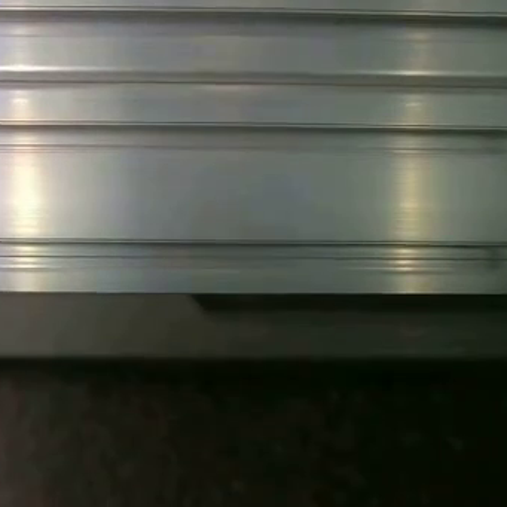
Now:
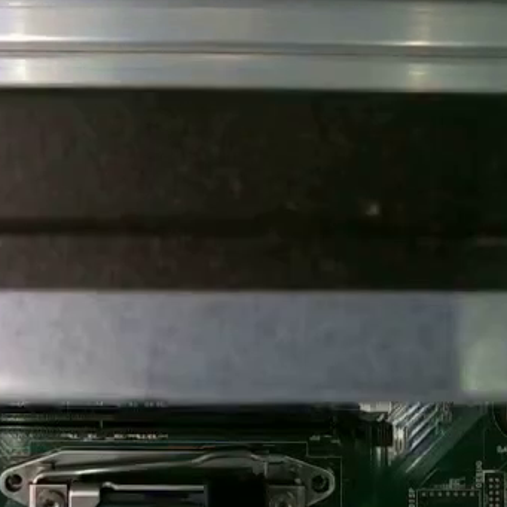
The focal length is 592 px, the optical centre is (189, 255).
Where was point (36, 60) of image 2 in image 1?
[30, 91]
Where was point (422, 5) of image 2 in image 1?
[423, 32]
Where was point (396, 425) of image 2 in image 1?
hidden
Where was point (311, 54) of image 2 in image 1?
[310, 82]
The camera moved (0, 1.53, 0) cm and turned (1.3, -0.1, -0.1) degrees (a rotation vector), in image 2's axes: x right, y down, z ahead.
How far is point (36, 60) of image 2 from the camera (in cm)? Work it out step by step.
Same point in image 1: (30, 91)
Lens distortion: small
Corrected for the turn = (30, 91) rotated by (-1.3, 0.1, 0.1) degrees = (32, 105)
Disparity in y = 105 − 60 = 45 px
Pixels from centre = 105 − 255 = -150 px
Depth = (focal length × move down − pixels from centre × move ahead) ÷ disparity = (592 × 1.53 − (-150) × 0) ÷ 45 = (905.76 − 0) ÷ 45 = 905.76 ÷ 45 = 20.1 cm
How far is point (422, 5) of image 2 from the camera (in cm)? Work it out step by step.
Same point in image 1: (423, 32)
Lens distortion: small
Corrected for the turn = (423, 32) rotated by (-1.3, 0.1, 0.1) degrees = (423, 47)
Disparity in y = 47 − 5 = 42 px
Pixels from centre = 47 − 255 = -208 px
Depth = (focal length × move down − pixels from centre × move ahead) ÷ disparity = (592 × 1.53 − (-208) × 0) ÷ 42 = (905.76 − 0) ÷ 42 = 905.76 ÷ 42 = 21.6 cm
